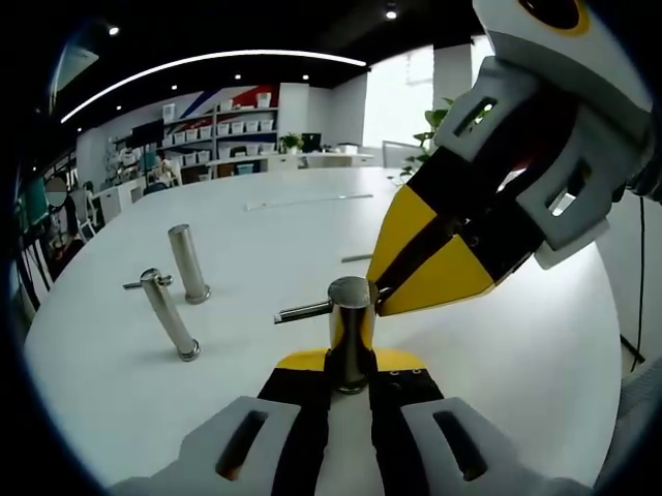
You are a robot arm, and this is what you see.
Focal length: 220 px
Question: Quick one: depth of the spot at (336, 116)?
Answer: 492.0 cm.

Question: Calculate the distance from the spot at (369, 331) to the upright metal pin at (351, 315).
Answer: 1.5 cm.

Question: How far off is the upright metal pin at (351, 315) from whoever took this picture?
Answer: 8.0 cm.

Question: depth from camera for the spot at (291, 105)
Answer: 452.1 cm.

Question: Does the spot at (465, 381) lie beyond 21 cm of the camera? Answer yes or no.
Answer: No.

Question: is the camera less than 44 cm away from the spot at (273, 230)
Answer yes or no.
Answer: Yes.

